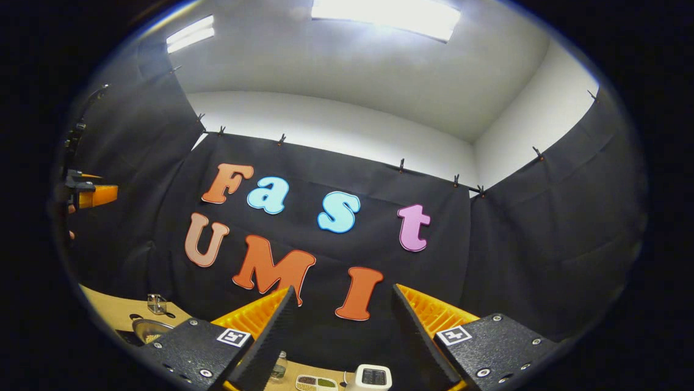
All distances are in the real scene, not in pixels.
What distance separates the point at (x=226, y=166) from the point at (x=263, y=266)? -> 719 millimetres or so.
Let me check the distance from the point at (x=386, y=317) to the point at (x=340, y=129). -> Just about 2120 millimetres.
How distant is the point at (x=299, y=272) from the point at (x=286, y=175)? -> Best guess: 588 millimetres.
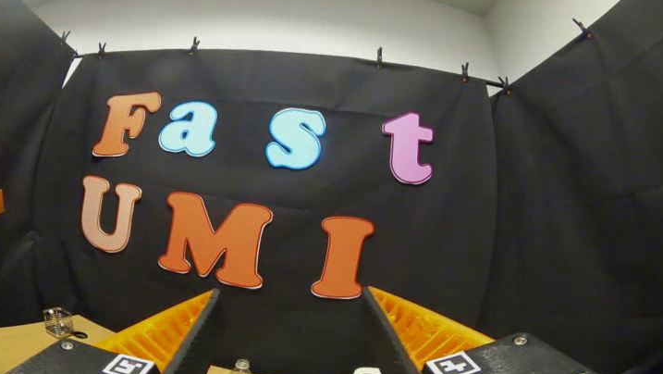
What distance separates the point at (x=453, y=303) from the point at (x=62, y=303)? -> 1454 millimetres or so.
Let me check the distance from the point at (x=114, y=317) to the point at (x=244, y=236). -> Just about 652 millimetres.
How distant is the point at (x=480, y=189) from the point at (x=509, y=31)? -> Best guess: 1795 millimetres.
